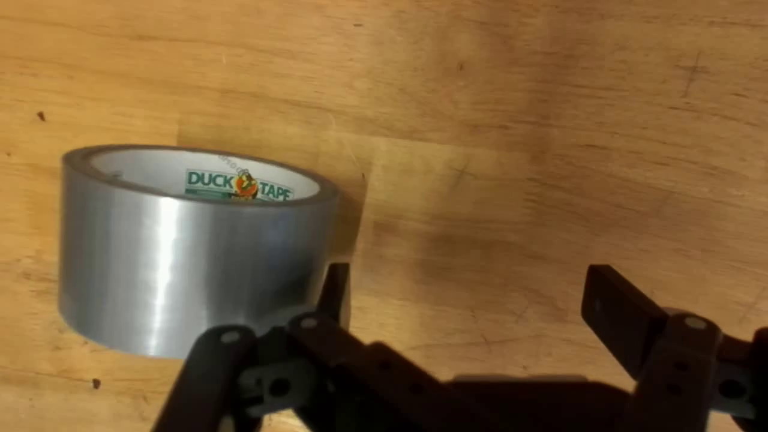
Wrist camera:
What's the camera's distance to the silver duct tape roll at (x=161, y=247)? The photo places the silver duct tape roll at (x=161, y=247) at a depth of 125 mm.
